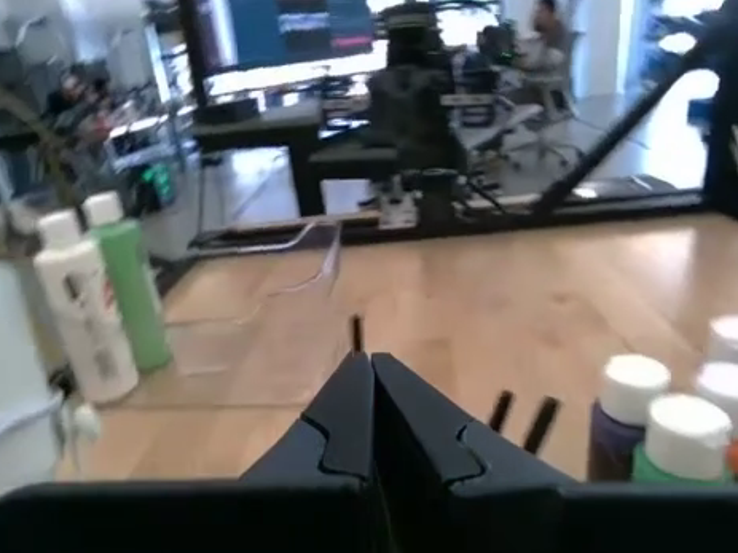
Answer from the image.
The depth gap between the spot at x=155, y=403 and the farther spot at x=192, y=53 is 73 cm.
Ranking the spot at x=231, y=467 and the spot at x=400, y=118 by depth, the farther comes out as the spot at x=400, y=118.
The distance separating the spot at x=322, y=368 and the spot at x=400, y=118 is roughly 25 cm.
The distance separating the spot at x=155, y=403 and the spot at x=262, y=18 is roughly 109 cm.
